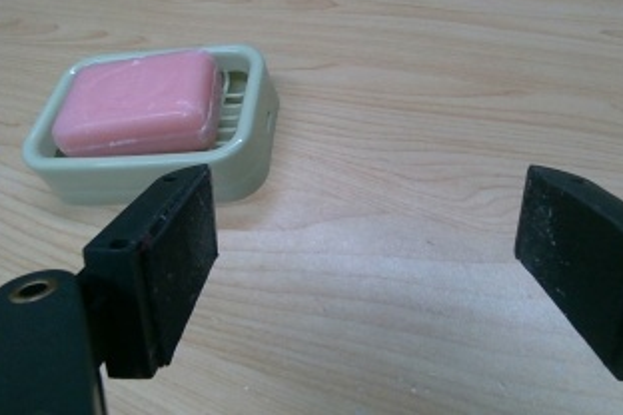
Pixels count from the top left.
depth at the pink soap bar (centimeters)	21
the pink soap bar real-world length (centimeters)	8
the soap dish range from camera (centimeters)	21
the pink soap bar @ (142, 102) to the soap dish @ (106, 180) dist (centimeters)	4
